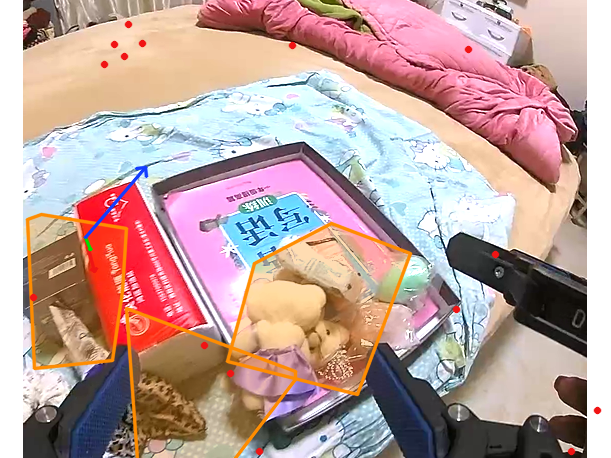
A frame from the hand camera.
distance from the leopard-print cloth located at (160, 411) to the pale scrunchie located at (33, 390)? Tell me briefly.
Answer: Estimated: 13.3 cm.
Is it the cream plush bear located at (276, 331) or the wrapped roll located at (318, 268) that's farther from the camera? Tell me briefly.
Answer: My answer is the wrapped roll.
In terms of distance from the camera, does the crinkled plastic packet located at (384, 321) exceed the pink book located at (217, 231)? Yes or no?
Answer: no
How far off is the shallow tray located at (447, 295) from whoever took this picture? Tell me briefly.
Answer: Approximately 31.8 cm.
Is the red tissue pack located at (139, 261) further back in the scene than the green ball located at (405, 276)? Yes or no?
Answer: no
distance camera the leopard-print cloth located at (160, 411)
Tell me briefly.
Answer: 19.2 cm.
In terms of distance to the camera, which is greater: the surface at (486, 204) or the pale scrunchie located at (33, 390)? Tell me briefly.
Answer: Looks like the surface at (486, 204).
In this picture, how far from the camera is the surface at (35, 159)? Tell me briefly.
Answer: The camera is 38.7 cm from the surface at (35, 159).
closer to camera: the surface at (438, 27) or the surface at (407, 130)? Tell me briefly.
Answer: The surface at (407, 130).
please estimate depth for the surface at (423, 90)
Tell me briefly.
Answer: Close to 71.5 cm.
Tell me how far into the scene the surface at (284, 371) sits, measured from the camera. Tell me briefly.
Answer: Depth: 19.9 cm.
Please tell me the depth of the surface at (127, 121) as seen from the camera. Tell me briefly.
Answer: The depth is 48.6 cm.
